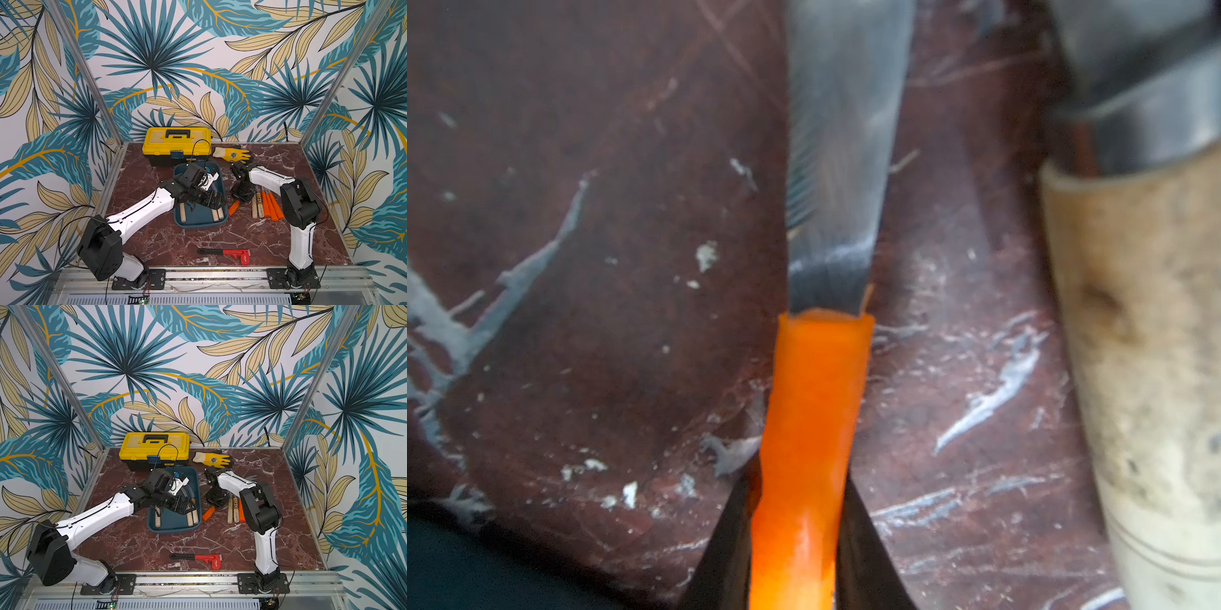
Of the surface at (863, 451) and the surface at (477, 310), the one nearer the lens is the surface at (477, 310).
In this image, the depth of the surface at (918, 409) is roughly 82 millimeters.
Relative to the camera, the surface at (909, 490) sits at a depth of 98 millimeters.
The camera sees the surface at (561, 403) at a depth of 79 millimeters.
Measured from the camera, the surface at (691, 465) is 91 millimeters away.
The estimated depth of the surface at (653, 447) from the camera is 87 millimeters.
